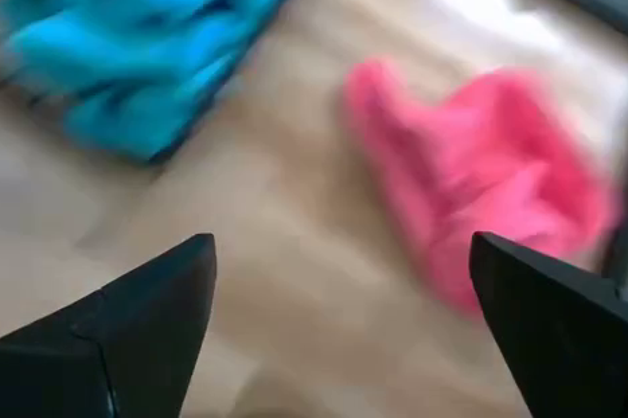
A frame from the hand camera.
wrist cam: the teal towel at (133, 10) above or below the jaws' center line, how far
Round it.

6 cm up.

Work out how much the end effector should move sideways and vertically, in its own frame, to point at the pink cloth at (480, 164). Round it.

12 cm to the right / 5 cm down.

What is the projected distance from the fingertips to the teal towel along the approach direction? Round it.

18 cm.

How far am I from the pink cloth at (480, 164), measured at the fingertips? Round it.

25 cm.

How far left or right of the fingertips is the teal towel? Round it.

11 cm to the left.

